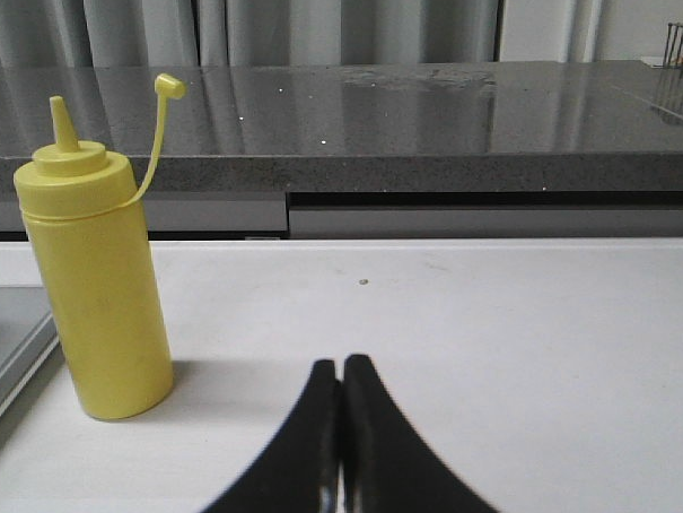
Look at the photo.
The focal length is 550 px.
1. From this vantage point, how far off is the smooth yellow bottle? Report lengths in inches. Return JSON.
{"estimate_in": 12.6}
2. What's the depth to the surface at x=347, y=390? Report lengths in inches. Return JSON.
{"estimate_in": 3.8}
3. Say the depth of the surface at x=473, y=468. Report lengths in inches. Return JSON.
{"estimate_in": 12.7}
